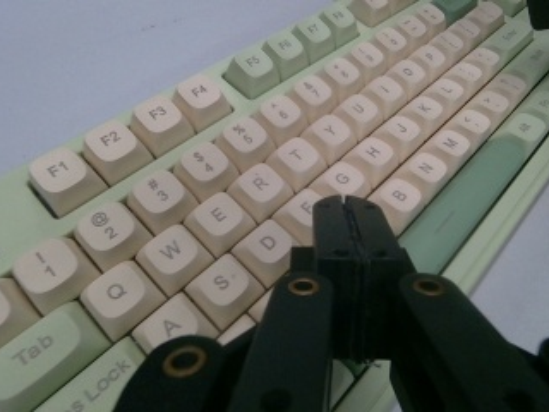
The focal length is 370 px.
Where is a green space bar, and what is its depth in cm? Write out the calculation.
Location: (436, 236)
Edges: (445, 187), (483, 217)
Span in pixels = sqrt((483 - 445)^2 + (217 - 187)^2) = 48 px
Real span: about 1.7 cm
Depth = focal length * real span / span in pixels = 370 * 1.7 / 48 = 13.1 cm
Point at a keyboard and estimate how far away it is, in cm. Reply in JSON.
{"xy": [414, 105], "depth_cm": 16.5}
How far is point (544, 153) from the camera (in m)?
0.163
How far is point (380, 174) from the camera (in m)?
0.143
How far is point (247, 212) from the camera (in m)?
0.129
